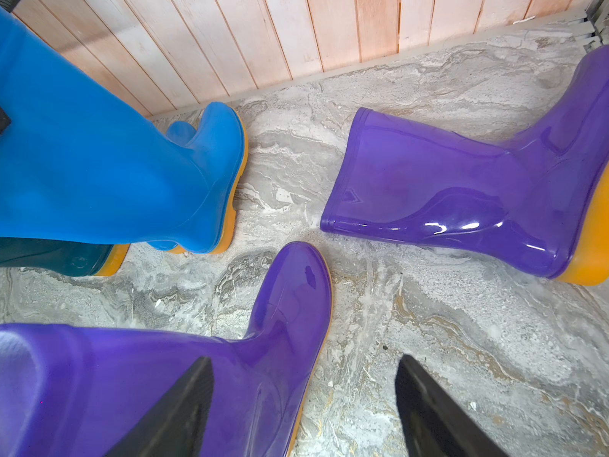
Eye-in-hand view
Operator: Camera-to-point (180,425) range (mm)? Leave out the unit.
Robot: 72
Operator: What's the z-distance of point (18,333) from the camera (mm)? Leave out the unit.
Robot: 89
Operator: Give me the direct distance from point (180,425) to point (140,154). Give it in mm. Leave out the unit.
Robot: 257
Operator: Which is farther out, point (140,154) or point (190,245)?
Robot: point (190,245)
